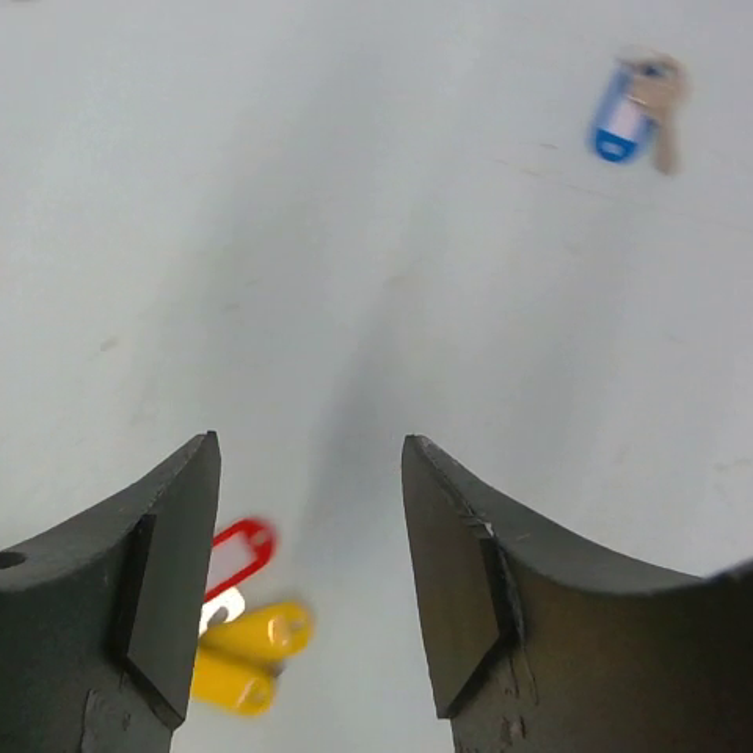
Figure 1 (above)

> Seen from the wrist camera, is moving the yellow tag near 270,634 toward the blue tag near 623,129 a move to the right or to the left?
right
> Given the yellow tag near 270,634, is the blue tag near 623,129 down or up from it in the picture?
up
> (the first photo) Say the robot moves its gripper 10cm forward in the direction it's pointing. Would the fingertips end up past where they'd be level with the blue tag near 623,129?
no
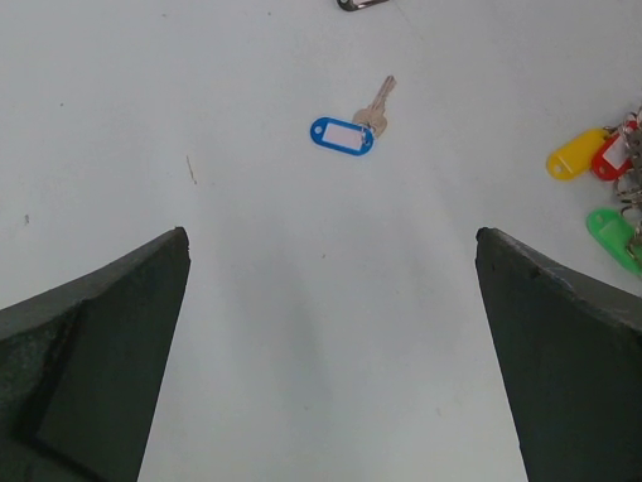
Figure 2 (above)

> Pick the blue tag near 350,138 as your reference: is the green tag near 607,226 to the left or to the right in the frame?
right
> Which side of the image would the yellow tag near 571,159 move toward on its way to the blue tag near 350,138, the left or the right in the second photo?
left
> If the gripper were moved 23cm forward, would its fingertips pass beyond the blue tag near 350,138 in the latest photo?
yes
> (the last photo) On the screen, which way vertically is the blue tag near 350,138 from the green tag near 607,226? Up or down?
up
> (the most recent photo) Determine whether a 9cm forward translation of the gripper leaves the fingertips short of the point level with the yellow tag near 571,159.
yes
